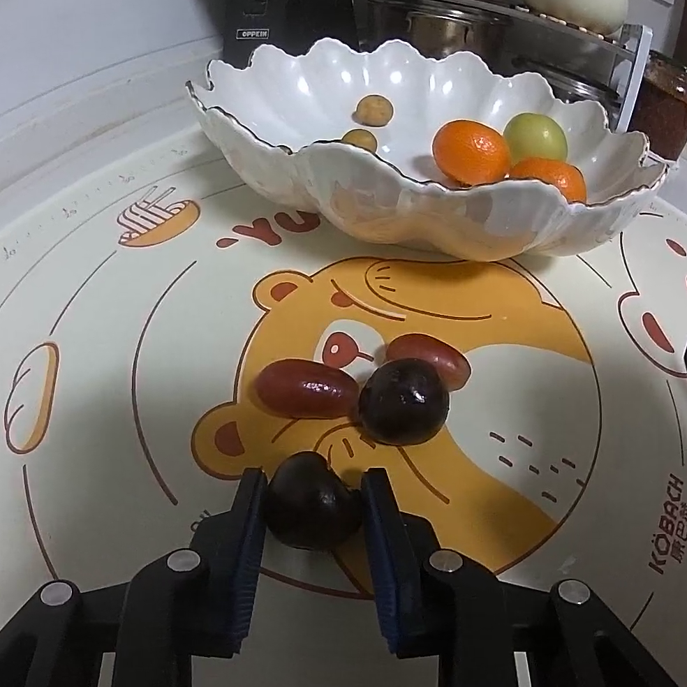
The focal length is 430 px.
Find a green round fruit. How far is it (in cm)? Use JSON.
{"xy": [537, 135], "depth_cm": 22.0}
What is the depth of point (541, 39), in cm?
44.9
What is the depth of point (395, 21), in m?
0.414
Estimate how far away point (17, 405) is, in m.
0.148
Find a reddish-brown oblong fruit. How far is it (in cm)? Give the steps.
Location: (292, 387)
Edge pixels: (253, 388), (357, 388)
Span in pixels = 357 − 253 = 104 px
Real span ≈ 3.4 cm
Depth = focal length × real span / span in pixels = 430 × 3.4 / 104 = 14.1 cm
